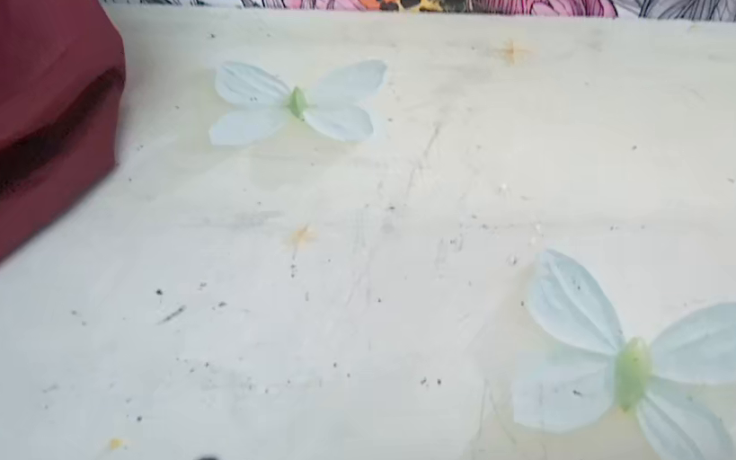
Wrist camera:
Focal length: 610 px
Q1. Assess if the spot at pixel 666,94 is at a larger distance from the camera than the spot at pixel 547,347.
A) No B) Yes
A1. B

Q2. Camera distance of the spot at pixel 337,260?
A) 466 mm B) 1213 mm C) 752 mm D) 289 mm
A2. D

Q3. Can you tell how far the spot at pixel 443,416 is from the camera?
A) 114 mm B) 475 mm C) 972 mm D) 232 mm
A3. D

Q4. If I'm looking through this camera, how far away is the spot at pixel 71,368?
A) 271 mm B) 124 mm
A4. A

Q5. Q: distance between the spot at pixel 337,260 and the spot at pixel 670,408?
A) 153 mm B) 706 mm C) 255 mm D) 425 mm
A5. A

Q6. Given 360 mm, is the spot at pixel 670,408 nearer the camera than that?
A) No B) Yes
A6. B

Q7. Depth reading at the spot at pixel 207,362?
A) 264 mm B) 427 mm
A7. A

